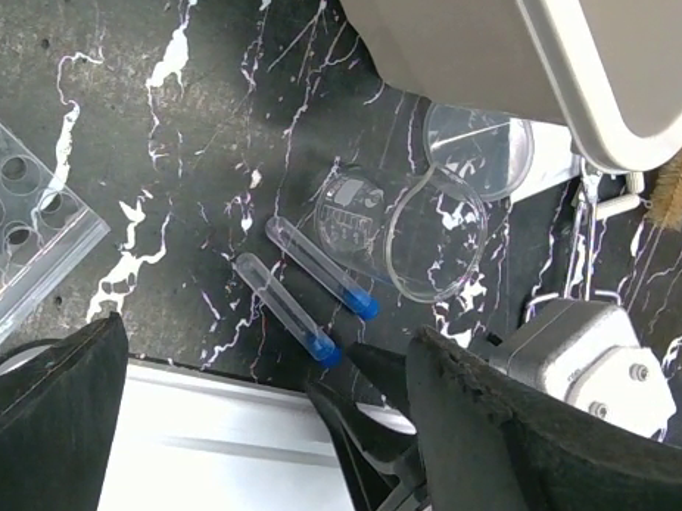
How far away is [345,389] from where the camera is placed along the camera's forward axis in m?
0.371

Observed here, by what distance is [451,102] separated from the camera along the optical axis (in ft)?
0.942

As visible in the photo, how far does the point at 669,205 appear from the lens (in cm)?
47.4

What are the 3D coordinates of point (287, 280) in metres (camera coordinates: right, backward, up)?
(-0.029, -0.334, -0.013)

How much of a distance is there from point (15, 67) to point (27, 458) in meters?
0.202

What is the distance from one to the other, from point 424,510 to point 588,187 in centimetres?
26.1

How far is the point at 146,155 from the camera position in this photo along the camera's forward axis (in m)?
0.277

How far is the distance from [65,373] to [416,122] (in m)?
0.279

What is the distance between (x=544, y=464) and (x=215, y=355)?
25.8cm

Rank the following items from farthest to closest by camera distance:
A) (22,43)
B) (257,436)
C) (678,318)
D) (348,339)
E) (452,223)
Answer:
1. (678,318)
2. (452,223)
3. (348,339)
4. (257,436)
5. (22,43)

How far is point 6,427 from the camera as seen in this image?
0.082 m

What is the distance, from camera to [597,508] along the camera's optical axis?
6.6 cm

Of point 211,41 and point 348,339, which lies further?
point 348,339

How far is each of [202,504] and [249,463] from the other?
0.104ft

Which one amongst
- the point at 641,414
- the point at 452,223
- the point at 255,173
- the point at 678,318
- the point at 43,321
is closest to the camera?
the point at 641,414

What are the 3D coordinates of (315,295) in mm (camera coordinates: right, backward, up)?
(-14, -345, -22)

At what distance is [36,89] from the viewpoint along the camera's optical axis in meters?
0.245

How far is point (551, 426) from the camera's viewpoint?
0.090 metres

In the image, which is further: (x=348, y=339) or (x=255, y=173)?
(x=348, y=339)

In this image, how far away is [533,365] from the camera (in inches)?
7.73

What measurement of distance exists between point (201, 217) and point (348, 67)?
4.20 inches

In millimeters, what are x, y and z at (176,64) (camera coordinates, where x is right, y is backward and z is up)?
(-73, -275, 84)

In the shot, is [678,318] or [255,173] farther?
[678,318]
